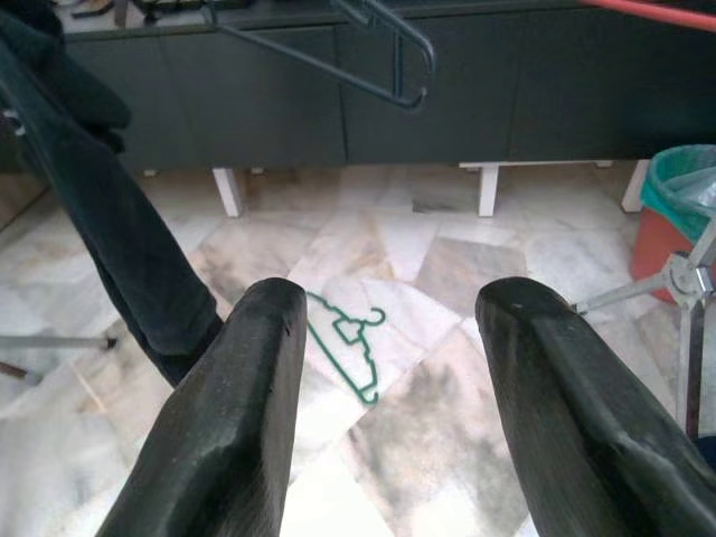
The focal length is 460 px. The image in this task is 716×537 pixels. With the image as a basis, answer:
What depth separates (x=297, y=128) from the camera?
3.356 ft

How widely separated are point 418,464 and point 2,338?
2.450 ft

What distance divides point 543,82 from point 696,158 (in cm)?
36.0

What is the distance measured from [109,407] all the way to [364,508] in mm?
543

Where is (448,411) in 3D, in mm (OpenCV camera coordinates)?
(157, 263, 837)

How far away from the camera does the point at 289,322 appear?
0.265ft

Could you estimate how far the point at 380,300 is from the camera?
1043 mm

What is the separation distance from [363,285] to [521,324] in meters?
1.004

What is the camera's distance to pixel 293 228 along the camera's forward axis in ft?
4.137

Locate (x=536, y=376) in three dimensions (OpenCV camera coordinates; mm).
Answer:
(27, 17, 72)

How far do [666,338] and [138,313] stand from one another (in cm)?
95.5

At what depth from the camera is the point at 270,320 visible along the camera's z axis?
0.251 feet

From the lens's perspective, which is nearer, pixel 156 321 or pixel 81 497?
pixel 156 321

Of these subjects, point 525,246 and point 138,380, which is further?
point 525,246

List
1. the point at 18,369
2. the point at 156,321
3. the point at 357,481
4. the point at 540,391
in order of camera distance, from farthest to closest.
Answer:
the point at 18,369 → the point at 357,481 → the point at 156,321 → the point at 540,391

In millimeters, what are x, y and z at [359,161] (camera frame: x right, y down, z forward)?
(-7, -250, 1069)

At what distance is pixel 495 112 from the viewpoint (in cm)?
95.8

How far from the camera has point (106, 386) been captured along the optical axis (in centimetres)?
93.3

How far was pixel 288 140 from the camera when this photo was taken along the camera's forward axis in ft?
3.438

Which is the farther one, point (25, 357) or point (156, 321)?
point (25, 357)

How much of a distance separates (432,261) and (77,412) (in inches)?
32.58

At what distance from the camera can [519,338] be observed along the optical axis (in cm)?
7.8

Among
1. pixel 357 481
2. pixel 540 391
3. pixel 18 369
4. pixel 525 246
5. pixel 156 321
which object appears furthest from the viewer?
pixel 525 246
